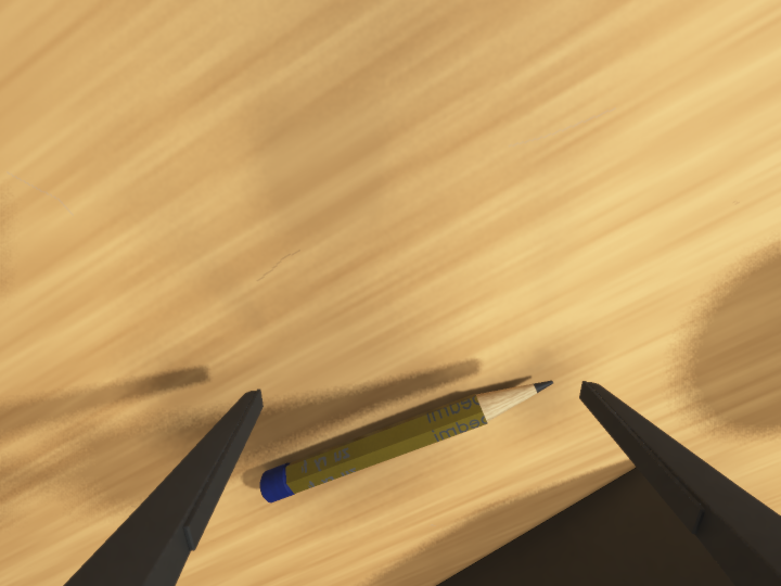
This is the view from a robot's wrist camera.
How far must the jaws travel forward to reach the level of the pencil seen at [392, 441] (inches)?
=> 0.6 in
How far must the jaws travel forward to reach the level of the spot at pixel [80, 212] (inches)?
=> 0.8 in
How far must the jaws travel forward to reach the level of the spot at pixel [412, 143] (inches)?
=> 0.8 in
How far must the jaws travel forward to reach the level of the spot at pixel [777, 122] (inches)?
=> 0.9 in
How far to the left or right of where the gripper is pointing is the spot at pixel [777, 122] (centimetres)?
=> right by 9.6 cm
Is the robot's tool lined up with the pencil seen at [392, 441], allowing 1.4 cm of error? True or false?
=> false
